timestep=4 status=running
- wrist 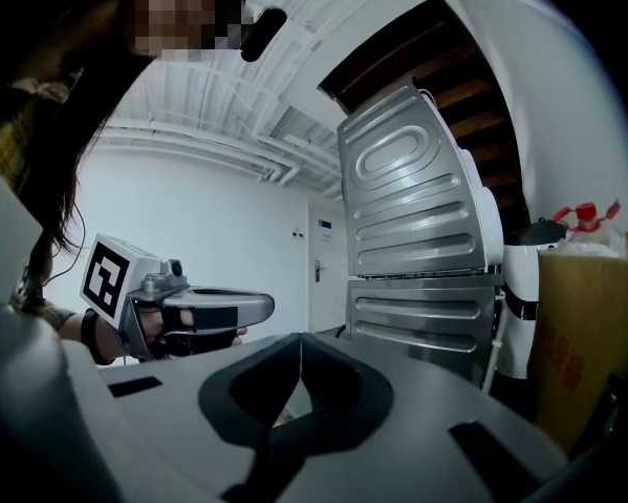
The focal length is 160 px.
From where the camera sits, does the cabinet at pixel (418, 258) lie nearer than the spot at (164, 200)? Yes.
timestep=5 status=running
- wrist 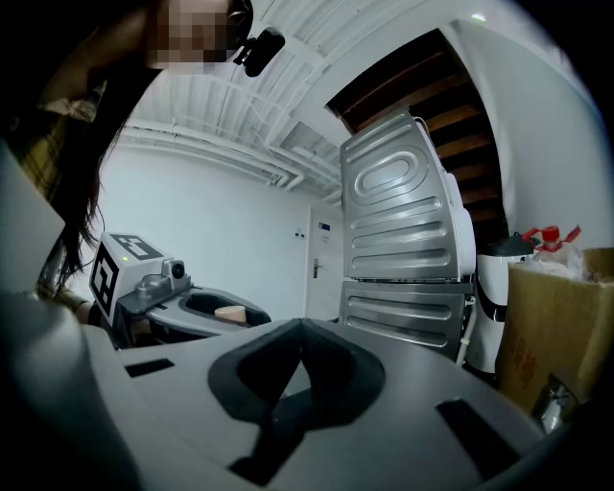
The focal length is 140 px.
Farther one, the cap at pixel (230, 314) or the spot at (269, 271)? The spot at (269, 271).
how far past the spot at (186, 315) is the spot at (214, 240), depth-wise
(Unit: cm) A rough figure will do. 144 centimeters.
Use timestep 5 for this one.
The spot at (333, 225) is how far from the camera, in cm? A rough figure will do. 271 centimeters.
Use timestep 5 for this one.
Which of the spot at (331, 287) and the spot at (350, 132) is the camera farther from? The spot at (331, 287).
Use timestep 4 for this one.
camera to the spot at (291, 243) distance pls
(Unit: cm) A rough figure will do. 210 centimeters.
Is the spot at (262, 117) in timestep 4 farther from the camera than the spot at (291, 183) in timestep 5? No.
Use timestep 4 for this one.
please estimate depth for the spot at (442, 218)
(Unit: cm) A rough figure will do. 38 centimeters.
